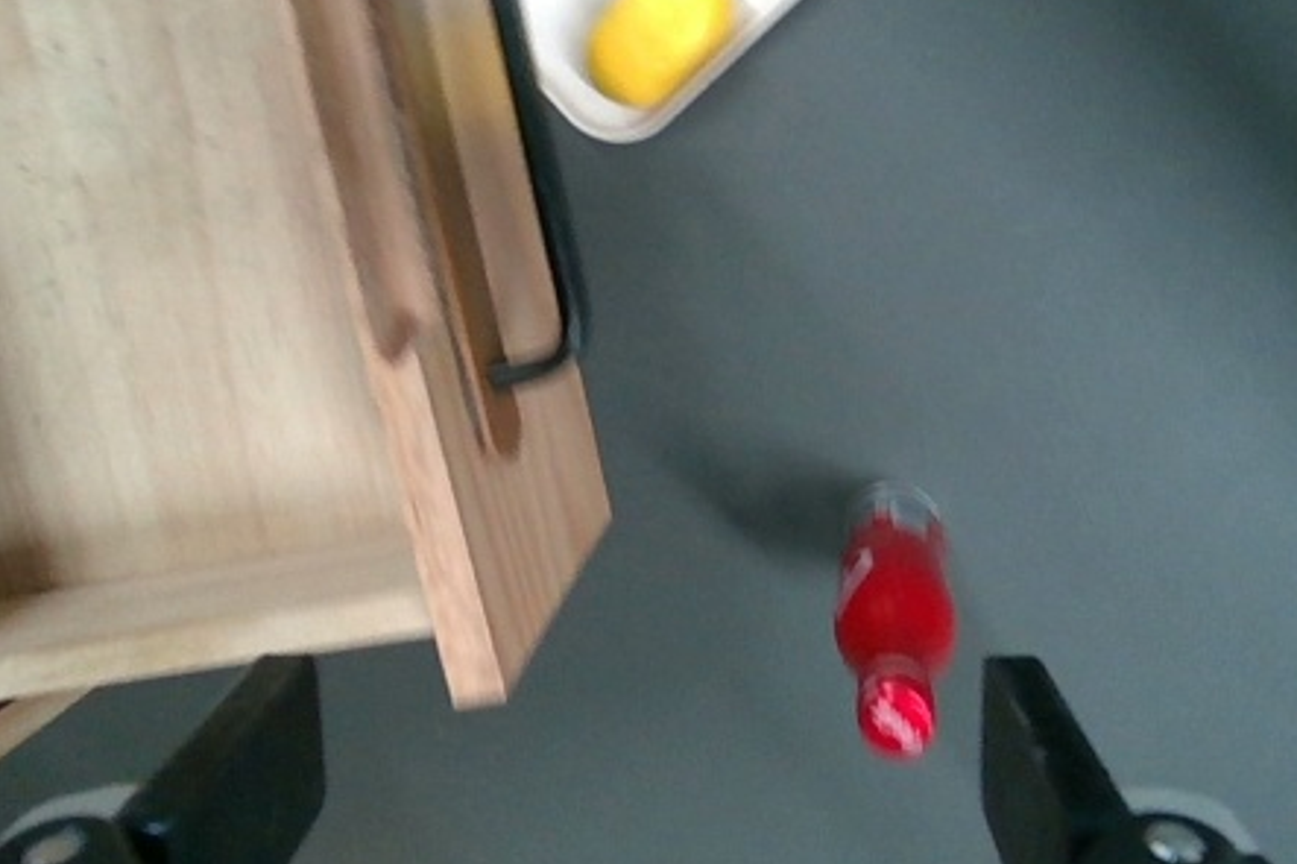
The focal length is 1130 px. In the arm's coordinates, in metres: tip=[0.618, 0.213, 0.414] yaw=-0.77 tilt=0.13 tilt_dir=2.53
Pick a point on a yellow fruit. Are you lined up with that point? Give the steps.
Yellow fruit: at (668, 24)
Going straight down, the gripper lands at: (801, 270)
Offset right in the picture ≈ -0.056 m
Offset up in the picture ≈ 0.120 m
Picture right, in the arm's axes = (cos(yaw), sin(yaw)) = (cos(-0.77), sin(-0.77)) = (0.718, -0.696)
Picture up, in the arm's axes = (-sin(yaw), cos(yaw)) = (0.696, 0.718)
Move = offset right × picture right + offset up × picture up = -0.056 × (0.718, -0.696) + 0.120 × (0.696, 0.718) = (0.043, 0.125) m
New position = tip + move = (0.618, 0.213) + (0.043, 0.125) = (0.661, 0.338) m
Distance to move = √(0.043² + 0.125²) = 0.132 m
Lined up (within 0.02 m)? 0.132 ≥ 0.02, so no
